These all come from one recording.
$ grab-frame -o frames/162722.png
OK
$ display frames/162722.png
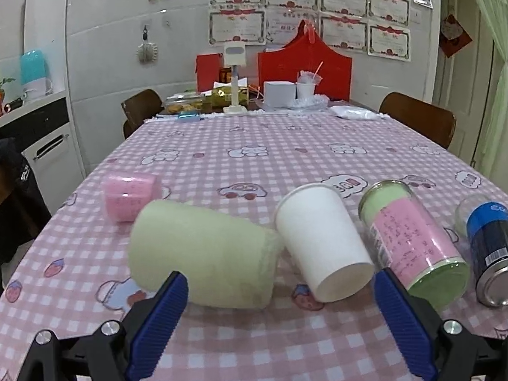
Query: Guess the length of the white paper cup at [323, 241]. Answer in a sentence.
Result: Tip to tip, the white paper cup at [323, 241] measures about 10.5 cm.
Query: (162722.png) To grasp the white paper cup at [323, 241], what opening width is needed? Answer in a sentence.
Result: The estimated width of the white paper cup at [323, 241] is 5.9 cm.
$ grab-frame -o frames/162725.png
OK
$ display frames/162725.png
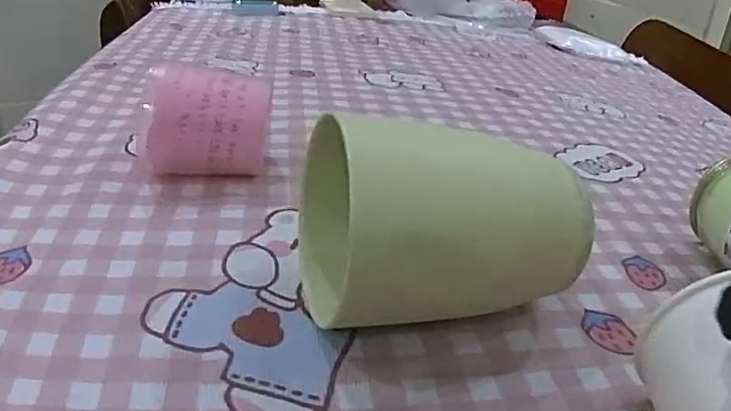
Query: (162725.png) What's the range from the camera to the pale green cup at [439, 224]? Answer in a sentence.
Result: The camera's distance to the pale green cup at [439, 224] comes out to 17.2 cm.
